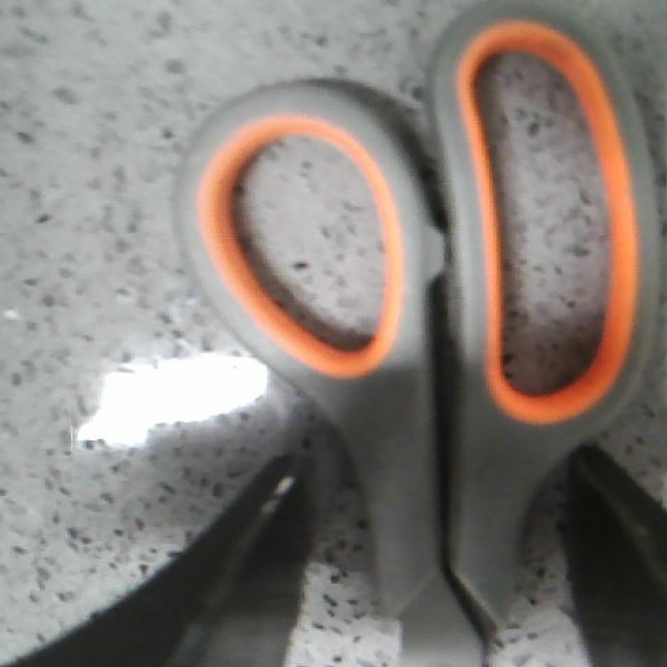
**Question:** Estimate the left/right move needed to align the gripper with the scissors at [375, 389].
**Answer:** 1.0 centimeters left

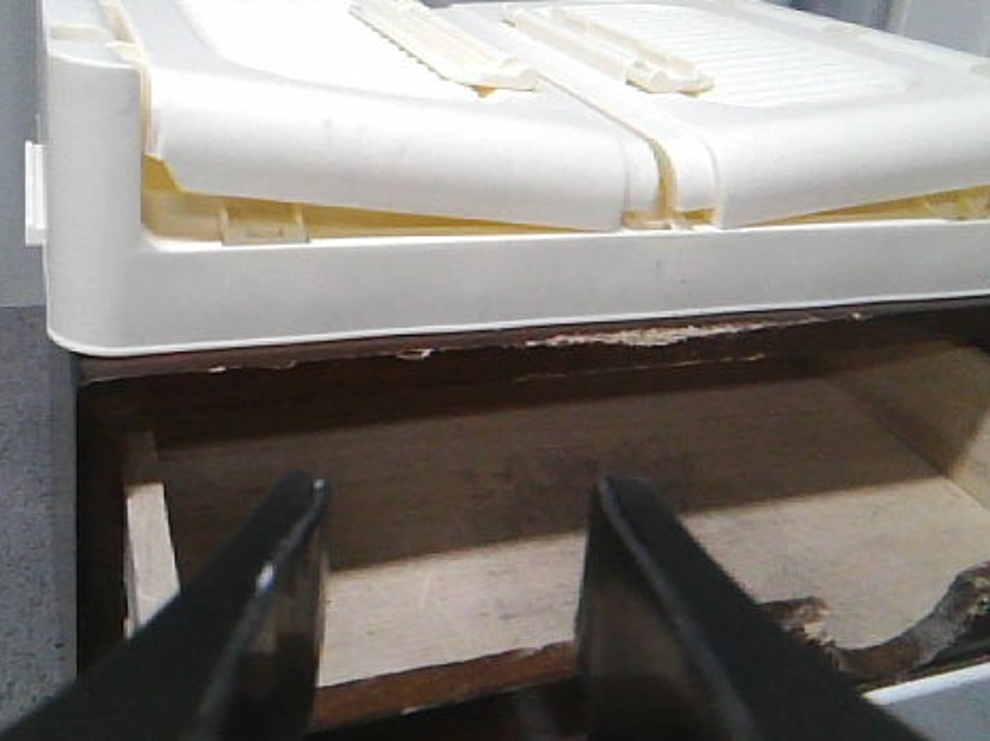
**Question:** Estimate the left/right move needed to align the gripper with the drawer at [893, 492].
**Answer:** 16.5 centimeters right

